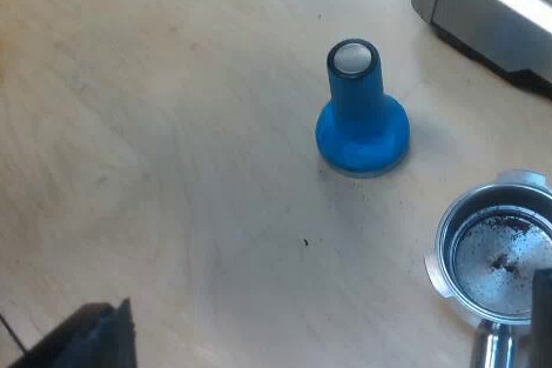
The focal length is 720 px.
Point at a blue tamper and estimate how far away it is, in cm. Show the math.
Location: (361, 122)
Edge pixels: (323, 107), (403, 107)
Size in the image = 403 - 323 = 80 px
Physical size ~ 4.3 cm
Depth = focal length * physical size / size in the image = 720 * 4.3 / 80 = 38.7 cm
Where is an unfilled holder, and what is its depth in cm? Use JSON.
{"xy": [512, 258], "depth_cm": 30.2}
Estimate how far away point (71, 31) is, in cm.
46.3
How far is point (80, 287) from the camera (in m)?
0.371
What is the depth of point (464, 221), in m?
0.300
